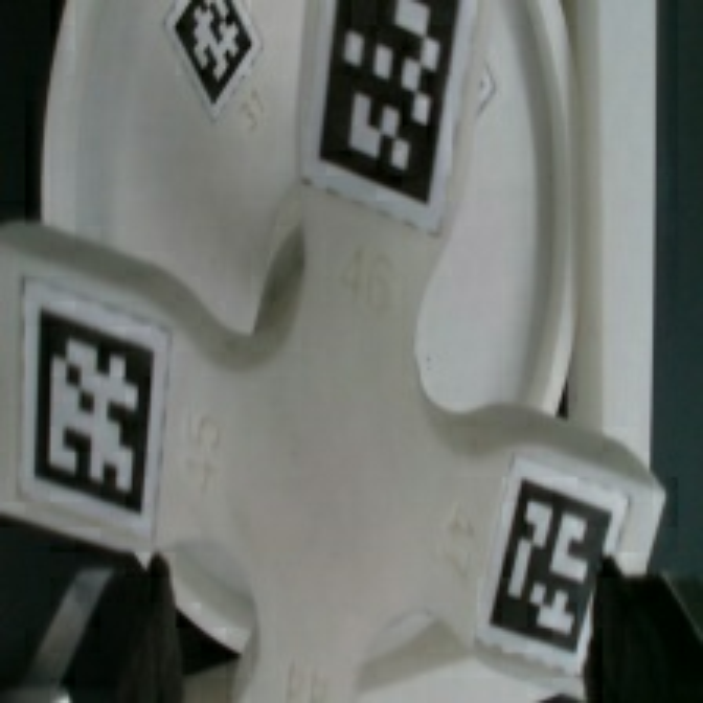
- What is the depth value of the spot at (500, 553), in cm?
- roughly 10 cm
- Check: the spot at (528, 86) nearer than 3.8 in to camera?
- no
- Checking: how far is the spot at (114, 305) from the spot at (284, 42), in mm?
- roughly 115 mm
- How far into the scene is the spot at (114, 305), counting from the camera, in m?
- roughly 0.09 m
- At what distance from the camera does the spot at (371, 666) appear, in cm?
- roughly 22 cm
